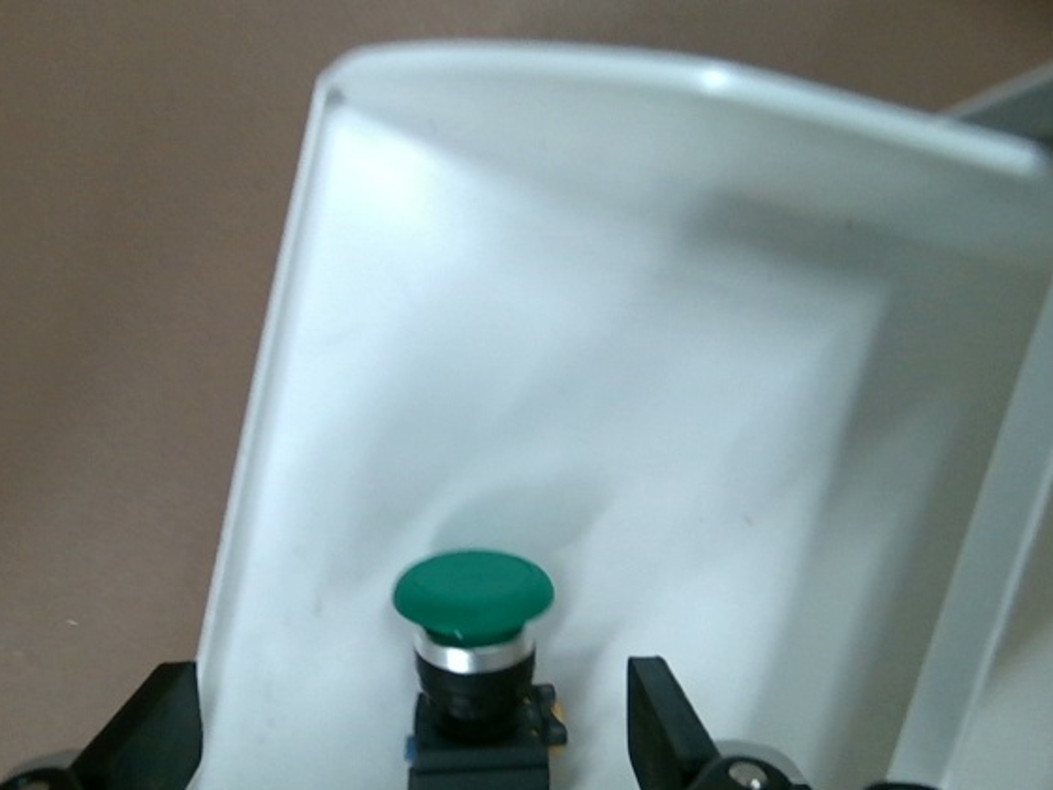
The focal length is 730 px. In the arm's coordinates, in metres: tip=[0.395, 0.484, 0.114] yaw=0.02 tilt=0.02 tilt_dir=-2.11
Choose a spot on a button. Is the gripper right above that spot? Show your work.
Button: at (476, 604)
Going straight down, the gripper lands at: (416, 649)
Gap right in the picture ~ 0.015 m
Gap up in the picture ~ 0.012 m
Picture right, in the arm's axes = (cos(yaw), sin(yaw)) = (cos(0.02), sin(0.02)) = (1.000, 0.020)
Picture up, in the arm's axes = (-sin(yaw), cos(yaw)) = (-0.020, 1.000)
Move = gap right * picture right + gap up * picture up = 0.015 * (1.000, 0.020) + 0.012 * (-0.020, 1.000) = (0.015, 0.012) m
Goal = tip + move = (0.395, 0.484) + (0.015, 0.012) = (0.410, 0.496) m
Length of the move = sqrt(0.015**2 + 0.012**2) = 0.019 m
Lined up (within 0.02 m)? 0.019 < 0.02, so yes
